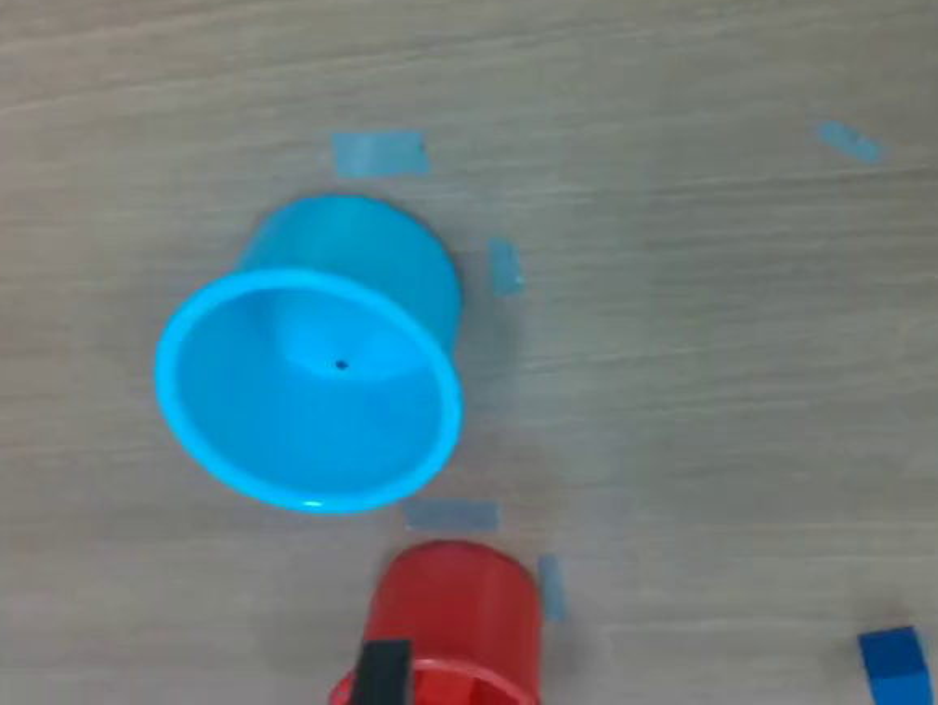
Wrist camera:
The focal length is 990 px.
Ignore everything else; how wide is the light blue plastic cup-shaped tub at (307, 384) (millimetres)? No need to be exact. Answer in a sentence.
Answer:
The width of the light blue plastic cup-shaped tub at (307, 384) is 93 millimetres.
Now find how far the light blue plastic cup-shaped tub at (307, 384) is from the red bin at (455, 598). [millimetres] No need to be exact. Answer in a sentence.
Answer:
A string stretched from the red bin at (455, 598) to the light blue plastic cup-shaped tub at (307, 384) would measure 114 millimetres.
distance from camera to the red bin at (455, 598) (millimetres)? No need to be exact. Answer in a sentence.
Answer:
The red bin at (455, 598) appears at a camera distance of 424 millimetres.
